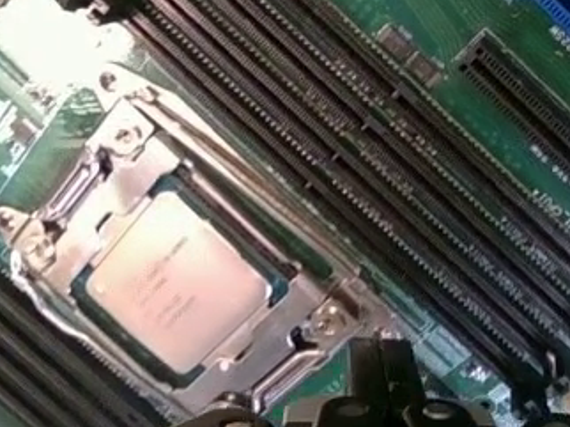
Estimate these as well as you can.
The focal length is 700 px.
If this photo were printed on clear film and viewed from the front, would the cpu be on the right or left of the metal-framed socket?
right
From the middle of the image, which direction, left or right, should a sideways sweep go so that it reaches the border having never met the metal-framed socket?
right
